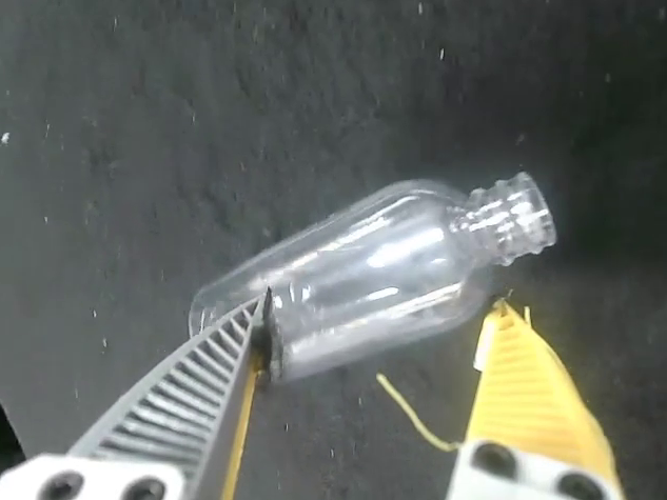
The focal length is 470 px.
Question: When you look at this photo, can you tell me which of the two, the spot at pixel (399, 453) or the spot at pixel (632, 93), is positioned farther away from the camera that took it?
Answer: the spot at pixel (399, 453)

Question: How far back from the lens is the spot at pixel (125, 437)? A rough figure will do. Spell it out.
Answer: eighty-six millimetres

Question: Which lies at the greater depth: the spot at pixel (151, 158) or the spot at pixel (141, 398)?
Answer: the spot at pixel (151, 158)

